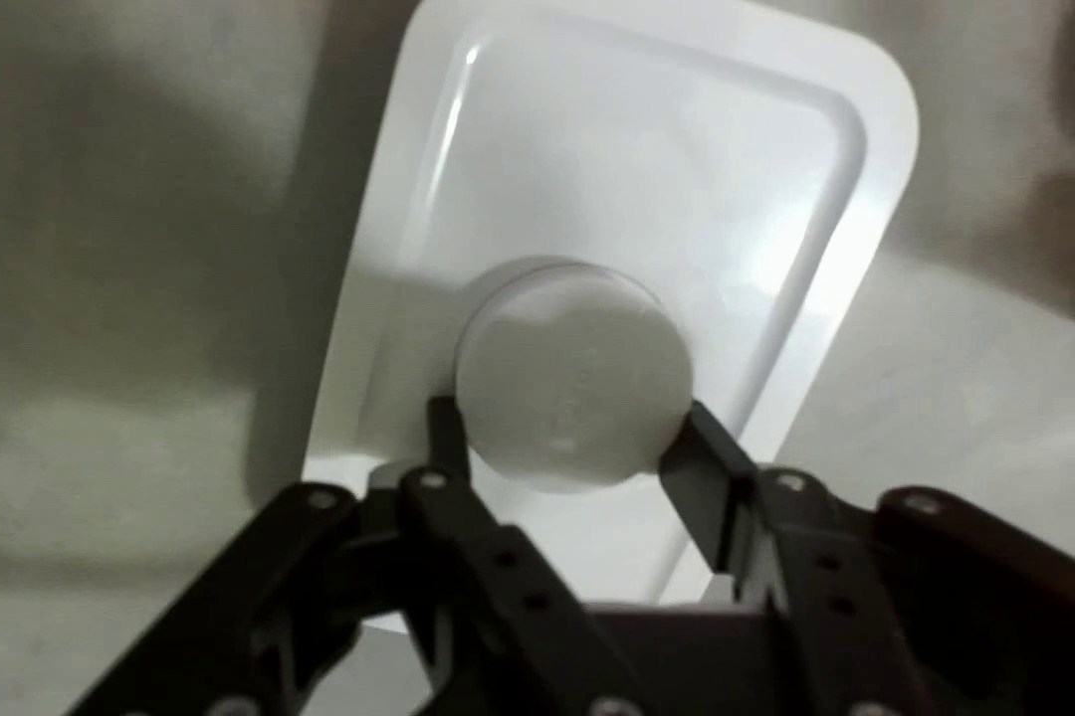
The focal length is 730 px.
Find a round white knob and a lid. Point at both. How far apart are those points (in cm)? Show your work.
Round white knob: pixel (578, 367), depth ≈ 16.1 cm
Lid: pixel (646, 170), depth ≈ 16.3 cm
Difference in the image plane ≈ 4.7 cm
Depth difference = 16.3 - 16.1 = 0.2 cm
Distance = √(difference in the image plane² + depth difference²) = √(4.7² + 0.2²) = 4.7 cm
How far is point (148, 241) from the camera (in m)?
0.176
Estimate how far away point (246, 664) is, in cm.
8.4
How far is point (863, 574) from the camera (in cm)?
9.4
